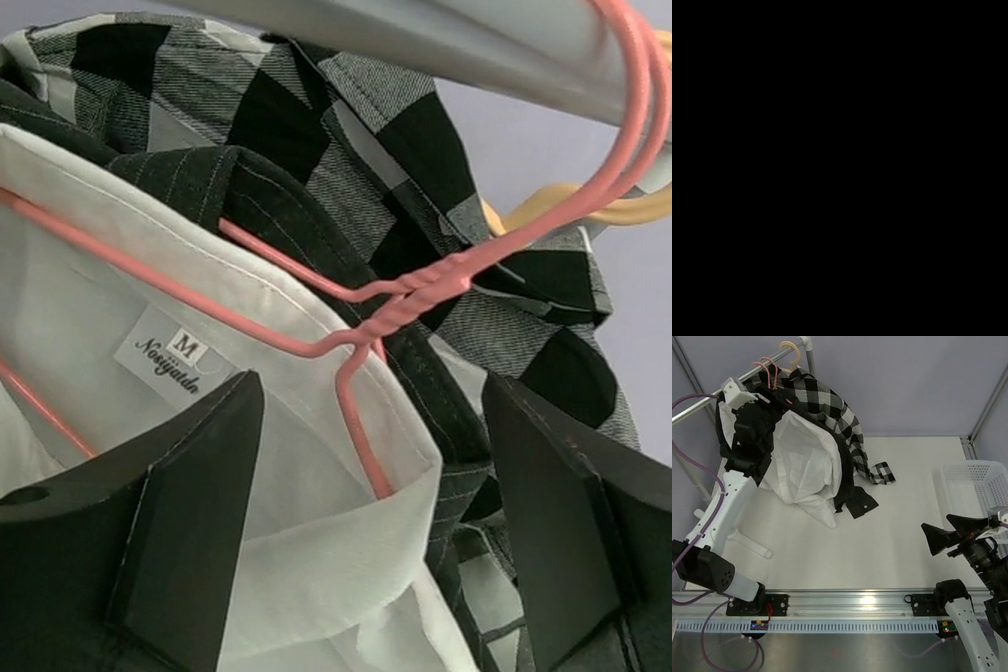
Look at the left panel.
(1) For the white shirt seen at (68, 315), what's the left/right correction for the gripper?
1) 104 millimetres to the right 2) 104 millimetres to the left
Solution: 2
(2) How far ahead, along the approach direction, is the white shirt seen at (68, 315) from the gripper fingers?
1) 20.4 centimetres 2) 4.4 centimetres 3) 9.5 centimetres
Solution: 2
